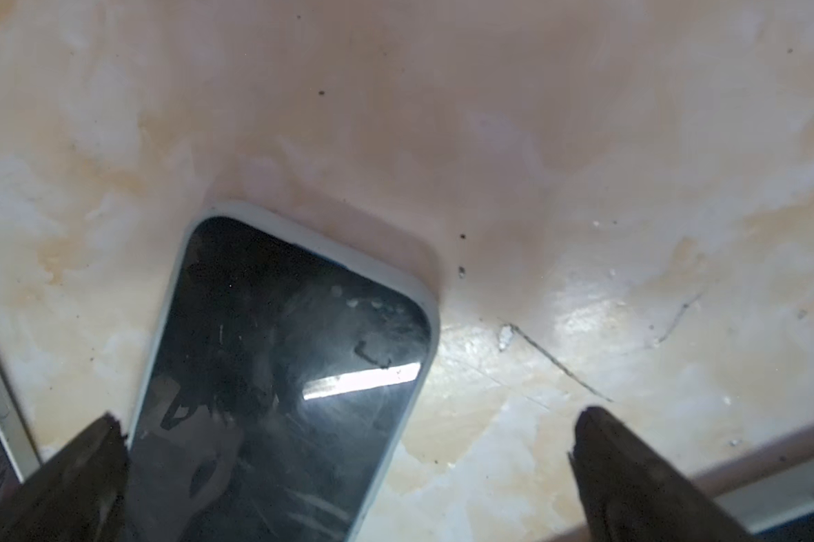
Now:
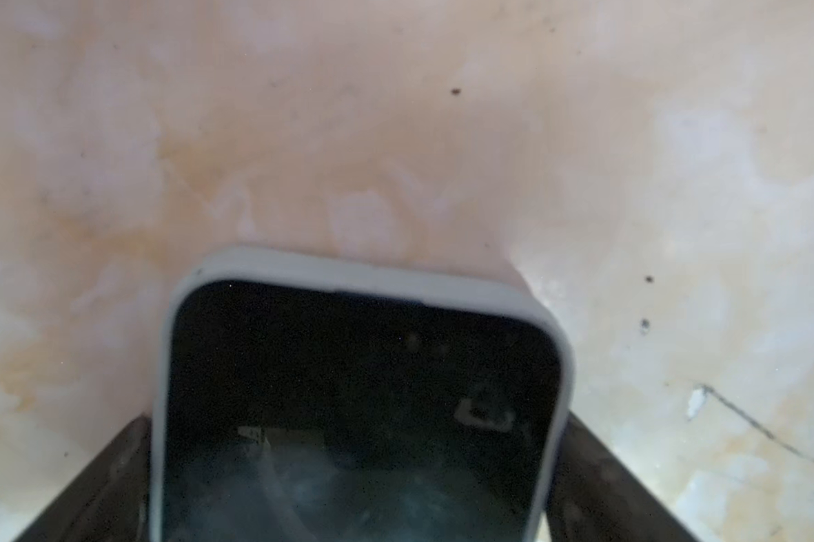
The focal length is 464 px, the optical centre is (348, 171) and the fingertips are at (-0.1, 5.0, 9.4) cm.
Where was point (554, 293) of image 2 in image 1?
[392, 239]
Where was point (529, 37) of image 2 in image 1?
[370, 58]
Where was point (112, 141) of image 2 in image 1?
[112, 113]
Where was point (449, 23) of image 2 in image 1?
[317, 48]
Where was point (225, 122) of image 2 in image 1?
[178, 106]
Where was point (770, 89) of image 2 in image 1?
[544, 102]
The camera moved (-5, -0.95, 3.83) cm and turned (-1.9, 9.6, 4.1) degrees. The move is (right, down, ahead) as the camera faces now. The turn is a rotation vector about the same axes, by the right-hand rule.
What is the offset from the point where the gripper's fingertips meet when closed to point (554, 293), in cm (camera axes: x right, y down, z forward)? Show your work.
Match in image 1: (392, 239)
Lens distortion: small
With the camera's turn undone = (392, 239) rotated by (1.9, -9.6, -4.1) degrees = (318, 223)
Parallax in x = 318 - 554 = -236 px
Pixels from centre = 318 - 348 = -30 px
Depth = (focal length × move right - pixels from centre × move ahead) / parallax = (464 × (-5) - (-30) × 3.83) / (-236) = (-2320 - (-114.9)) / (-236) = -2205.1 / (-236) = 9.3 cm
Right of the camera ≈ 4.1 cm
Down from the camera ≈ 2.3 cm
From the fingertips = (right, down, depth) - fingertips = (4.1, 2.3, 9.3) - (-0.1, 5.0, 9.4) = (4.2, -2.7, -0.1) cm
Would the fingertips close on that exact spot? no
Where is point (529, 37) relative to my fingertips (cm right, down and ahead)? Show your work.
Match in image 1: (370, 58)
Lens distortion: small
With the camera's turn undone = (370, 58) rotated by (1.9, -9.6, -4.1) degrees = (283, 42)
Parallax in x = 283 - 529 = -246 px
Pixels from centre = 283 - 348 = -65 px
Depth = (focal length × move right - pixels from centre × move ahead) / parallax = (464 × (-5) - (-65) × 3.83) / (-246) = (-2320 - (-248.95)) / (-246) = -2071.05 / (-246) = 8.4 cm
Right of the camera = (x - centre x) × depth / focal length = (529 - 348) × 8.4 / 464 = 3.3 cm
Down from the camera = (y - centre y) × depth / focal length = (37 - 171) × 8.4 / 464 = -2.4 cm
From the fingertips = (right, down, depth) - fingertips = (3.3, -2.4, 8.4) - (-0.1, 5.0, 9.4) = (3.4, -7.4, -1.0) cm
Would the fingertips close on that exact spot? no
